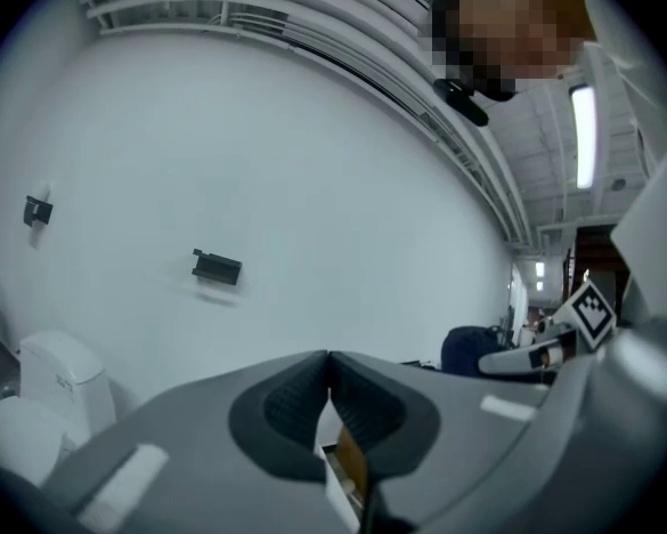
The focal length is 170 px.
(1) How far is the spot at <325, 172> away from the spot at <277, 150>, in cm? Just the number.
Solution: 25.6
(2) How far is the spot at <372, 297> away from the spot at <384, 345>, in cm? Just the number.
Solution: 32.3
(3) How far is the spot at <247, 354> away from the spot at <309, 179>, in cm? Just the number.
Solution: 83.7
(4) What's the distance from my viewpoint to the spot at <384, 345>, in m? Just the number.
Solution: 0.958
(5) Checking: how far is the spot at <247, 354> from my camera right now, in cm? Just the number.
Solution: 63.7
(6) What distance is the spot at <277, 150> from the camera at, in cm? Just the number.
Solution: 68.7
